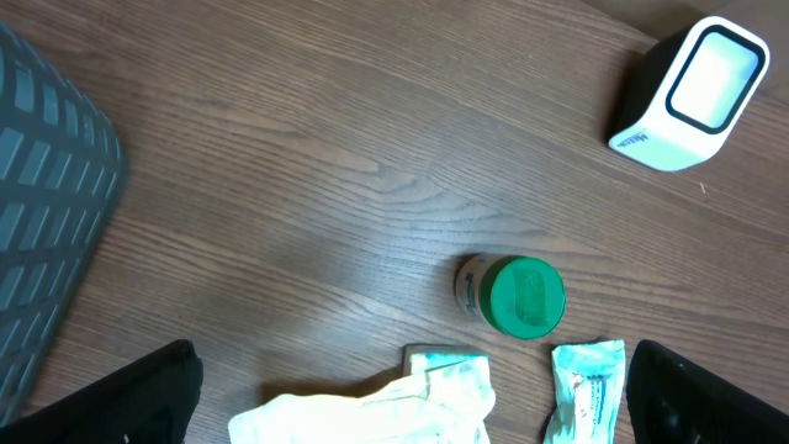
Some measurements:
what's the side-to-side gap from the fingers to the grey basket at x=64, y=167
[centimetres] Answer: 19.1 left
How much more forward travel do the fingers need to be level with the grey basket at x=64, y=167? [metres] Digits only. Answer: 0.148
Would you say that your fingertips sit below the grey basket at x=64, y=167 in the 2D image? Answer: yes
